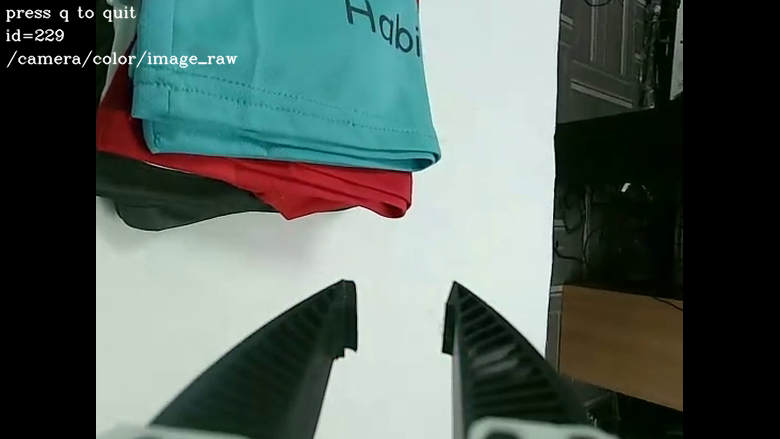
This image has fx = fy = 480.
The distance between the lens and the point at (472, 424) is 0.082 meters.
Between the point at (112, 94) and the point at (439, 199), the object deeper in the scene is the point at (439, 199).
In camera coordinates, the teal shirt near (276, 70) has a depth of 0.199 meters.
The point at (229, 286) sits 0.253 meters from the camera.
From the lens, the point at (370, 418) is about 0.308 meters away.
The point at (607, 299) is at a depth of 1.536 meters.
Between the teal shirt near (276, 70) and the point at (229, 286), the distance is 0.117 meters.
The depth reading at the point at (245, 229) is 0.258 meters.
